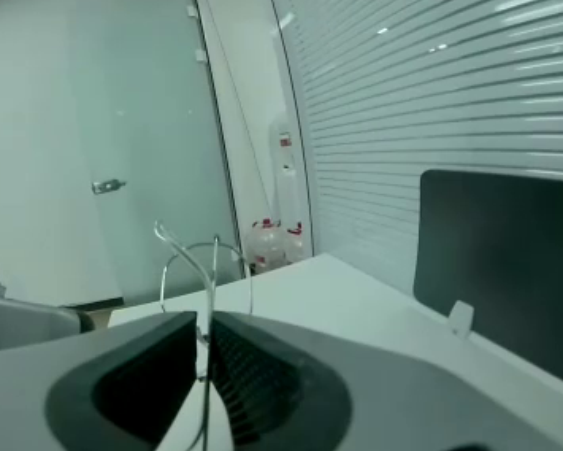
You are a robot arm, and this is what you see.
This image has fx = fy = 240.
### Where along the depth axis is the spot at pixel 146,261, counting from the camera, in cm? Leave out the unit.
135.8

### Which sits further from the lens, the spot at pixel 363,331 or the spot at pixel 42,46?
spot at pixel 42,46

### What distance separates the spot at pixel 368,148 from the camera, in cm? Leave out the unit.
48.7

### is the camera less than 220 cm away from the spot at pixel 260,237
Yes

